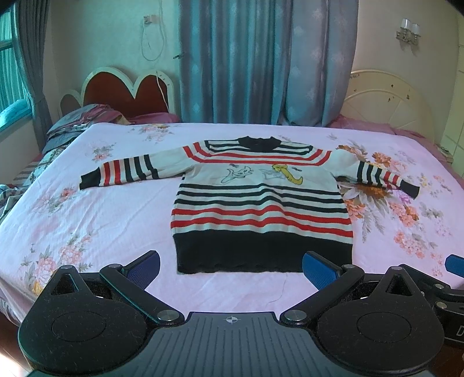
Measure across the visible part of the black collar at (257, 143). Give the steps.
Actual size ≈ 14.3 cm
Edges: (239, 143), (279, 144)
Apparent size = sqrt((279 - 239)^2 + (144 - 143)^2) = 40 px
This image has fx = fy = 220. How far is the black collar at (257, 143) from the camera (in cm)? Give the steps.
Distance from the camera = focal length * actual size / apparent size = 220 * 14.3 / 40 = 78.7 cm
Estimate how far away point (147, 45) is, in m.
1.474
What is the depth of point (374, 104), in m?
1.672
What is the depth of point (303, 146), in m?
0.739
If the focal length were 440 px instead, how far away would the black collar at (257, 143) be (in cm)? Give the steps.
Distance from the camera = focal length * actual size / apparent size = 440 * 14.3 / 40 = 157.3 cm
